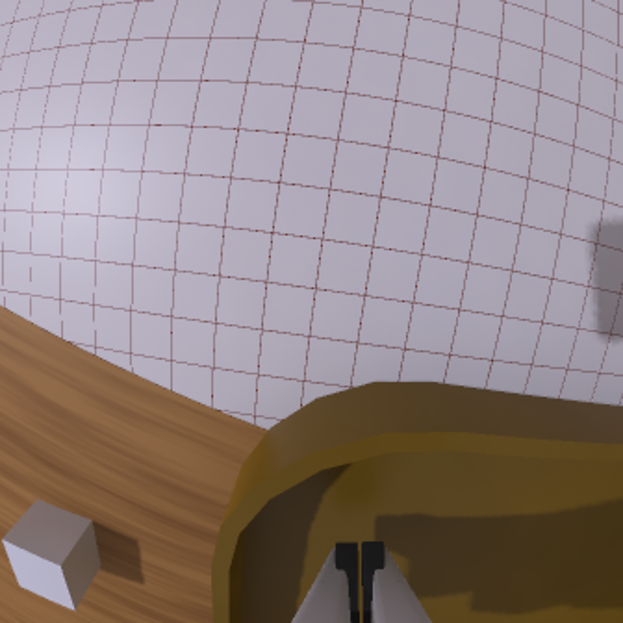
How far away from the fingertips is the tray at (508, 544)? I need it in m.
Around 0.059 m
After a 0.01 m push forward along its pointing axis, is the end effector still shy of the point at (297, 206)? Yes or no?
Yes
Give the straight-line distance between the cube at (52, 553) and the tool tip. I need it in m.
Around 0.107 m
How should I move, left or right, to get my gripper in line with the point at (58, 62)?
Left
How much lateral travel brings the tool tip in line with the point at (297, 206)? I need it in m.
0.016 m to the left
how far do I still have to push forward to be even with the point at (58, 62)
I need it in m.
Around 0.018 m
